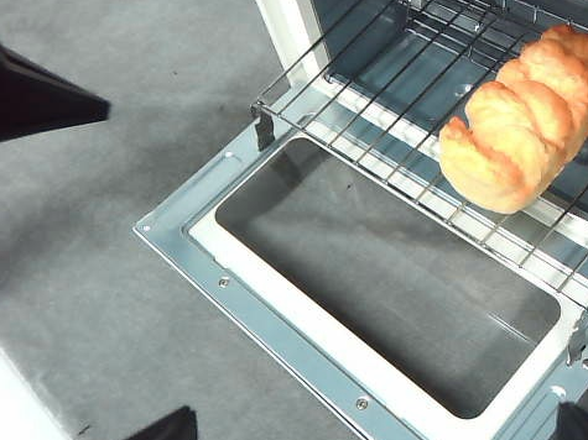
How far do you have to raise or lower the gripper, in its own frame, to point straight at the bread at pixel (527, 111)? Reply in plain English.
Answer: The TCP, moving up or down in the tool frame to center on the bread at pixel (527, 111), needs to go 55 millimetres up.
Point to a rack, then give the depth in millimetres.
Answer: (438, 78), 432 millimetres
